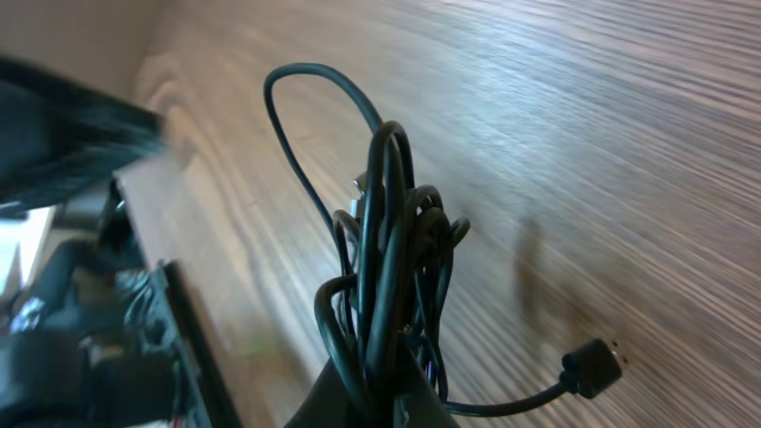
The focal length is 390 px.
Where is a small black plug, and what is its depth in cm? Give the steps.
Position in the image: (592, 372)
Endpoints: (565, 385), (619, 351)
Size in pixels = sqrt((619 - 565)**2 + (385 - 351)**2) = 64 px
True size ~ 2.6 cm
Distance = focal length * true size / size in pixels = 390 * 2.6 / 64 = 15.8 cm
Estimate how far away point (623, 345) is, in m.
0.157
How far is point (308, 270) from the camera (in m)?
0.293
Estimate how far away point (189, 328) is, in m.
0.382
